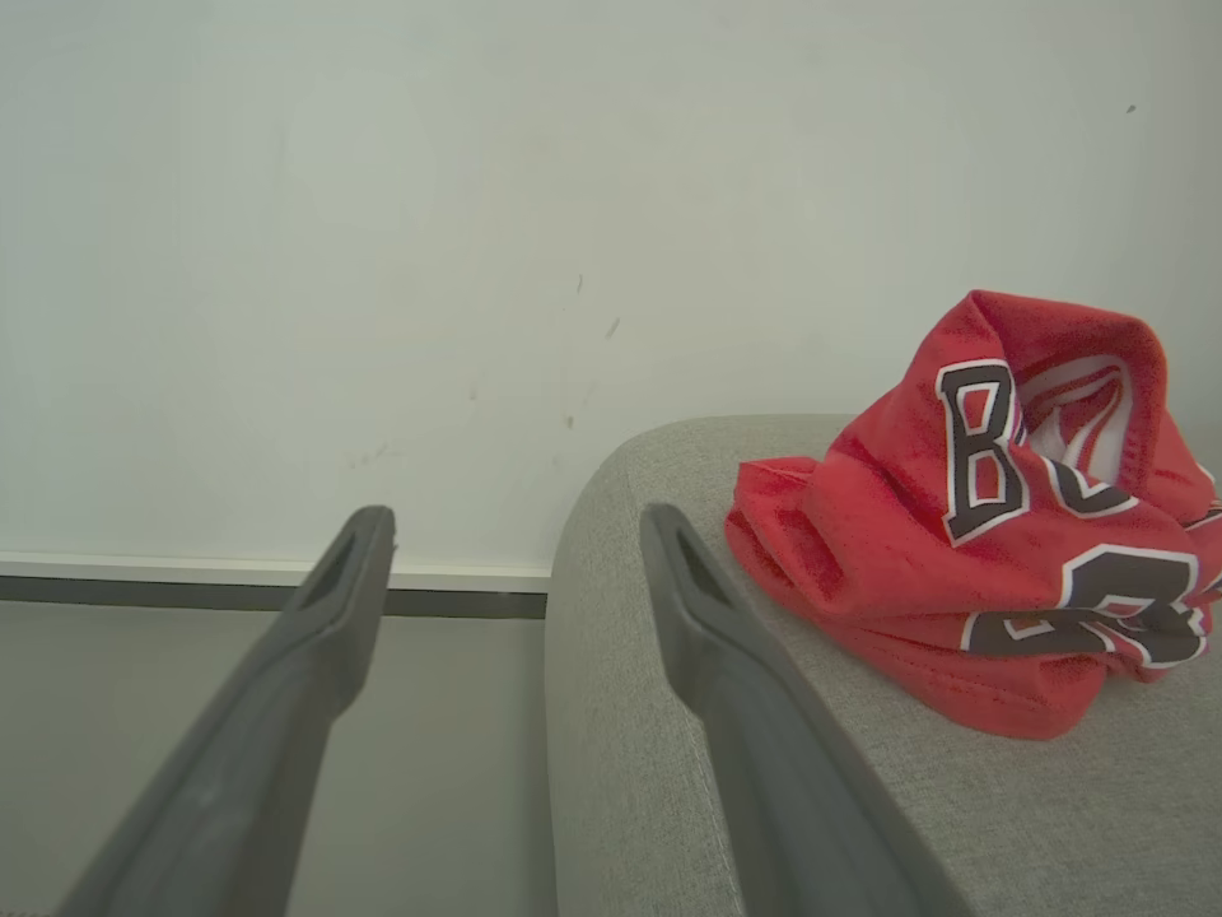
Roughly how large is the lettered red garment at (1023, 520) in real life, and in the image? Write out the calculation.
Real size: about 12.2 cm
Edges: (850, 650), (1167, 413)
Size in pixels = sqrt((1167 - 850)^2 + (650 - 413)^2) = 396 px
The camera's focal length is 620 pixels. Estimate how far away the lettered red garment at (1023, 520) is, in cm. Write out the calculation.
Distance from the camera = focal length * real size / size in pixels = 620 * 12.2 / 396 = 19.1 cm
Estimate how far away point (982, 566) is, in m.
0.192
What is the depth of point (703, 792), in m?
0.220
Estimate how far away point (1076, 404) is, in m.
0.205
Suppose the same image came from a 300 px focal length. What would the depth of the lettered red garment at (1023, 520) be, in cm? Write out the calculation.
Distance from the camera = focal length * real size / size in pixels = 300 * 12.2 / 396 = 9.2 cm
